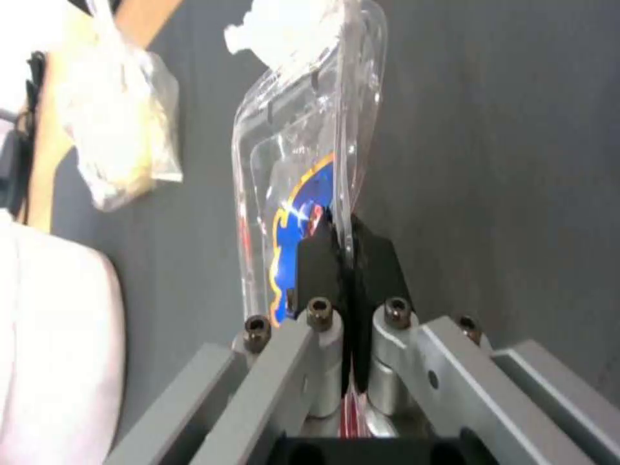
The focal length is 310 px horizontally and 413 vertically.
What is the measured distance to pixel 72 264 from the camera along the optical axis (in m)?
0.30

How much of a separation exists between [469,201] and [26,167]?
2.525 feet

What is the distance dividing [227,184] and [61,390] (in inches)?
7.25

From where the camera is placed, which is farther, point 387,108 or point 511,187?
point 387,108

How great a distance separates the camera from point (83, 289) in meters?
0.29

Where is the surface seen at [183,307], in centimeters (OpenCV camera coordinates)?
(-10.4, 4.6, 25.4)

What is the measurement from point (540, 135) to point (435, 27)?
0.218 ft

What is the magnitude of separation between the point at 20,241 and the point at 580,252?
1.258 feet

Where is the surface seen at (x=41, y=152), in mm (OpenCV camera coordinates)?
(-492, -108, 567)

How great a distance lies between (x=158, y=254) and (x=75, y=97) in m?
0.13

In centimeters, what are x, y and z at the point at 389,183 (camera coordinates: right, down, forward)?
(4.2, -1.9, 16.8)

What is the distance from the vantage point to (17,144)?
60.9 centimetres

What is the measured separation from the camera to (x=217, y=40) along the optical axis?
0.875 feet

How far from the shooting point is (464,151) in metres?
0.15

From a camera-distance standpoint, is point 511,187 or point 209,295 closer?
point 511,187

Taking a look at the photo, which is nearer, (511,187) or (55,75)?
(511,187)

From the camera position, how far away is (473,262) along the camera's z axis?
0.14 metres

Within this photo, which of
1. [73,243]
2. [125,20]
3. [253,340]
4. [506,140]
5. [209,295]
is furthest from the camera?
[125,20]

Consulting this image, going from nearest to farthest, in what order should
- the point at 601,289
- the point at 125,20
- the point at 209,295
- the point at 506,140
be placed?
the point at 601,289
the point at 506,140
the point at 209,295
the point at 125,20

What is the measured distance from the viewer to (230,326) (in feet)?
0.73

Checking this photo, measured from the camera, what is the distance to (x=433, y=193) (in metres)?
0.15

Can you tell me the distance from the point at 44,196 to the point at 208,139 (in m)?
0.45

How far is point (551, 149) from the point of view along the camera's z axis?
130 mm
